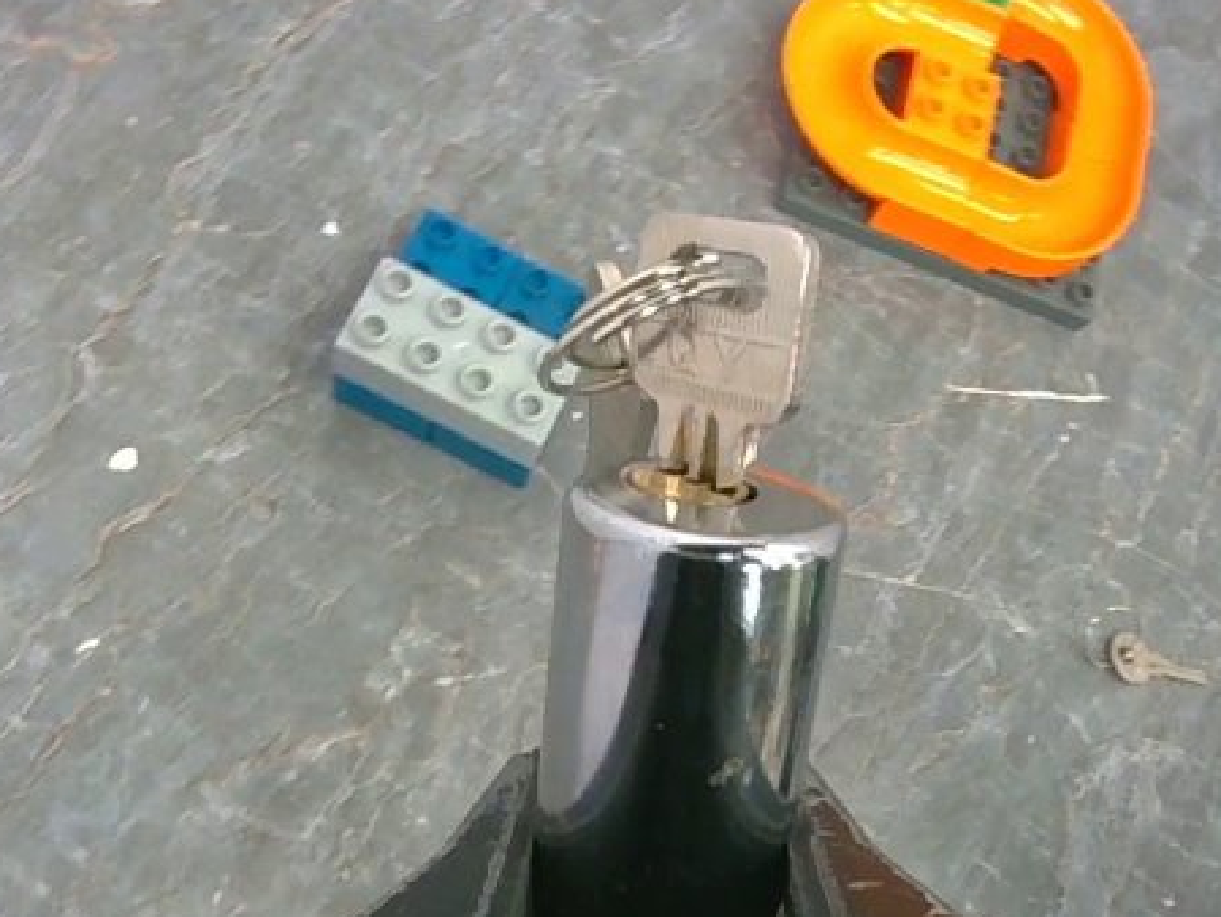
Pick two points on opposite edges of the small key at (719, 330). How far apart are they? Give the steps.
Real span ~ 2.3 cm
Opposite edges: (702, 481), (733, 220)
Span in the image = sqrt((733 - 702)**2 + (481 - 220)**2) = 263 px
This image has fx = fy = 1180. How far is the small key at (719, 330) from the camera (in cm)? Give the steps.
Depth = focal length * real span / span in the image = 1180 * 2.3 / 263 = 10.3 cm
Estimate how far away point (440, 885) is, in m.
0.100
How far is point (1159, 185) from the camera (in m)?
0.477
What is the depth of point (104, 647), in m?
0.327
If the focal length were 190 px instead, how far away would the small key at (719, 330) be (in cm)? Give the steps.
Depth = focal length * real span / span in the image = 190 * 2.3 / 263 = 1.7 cm
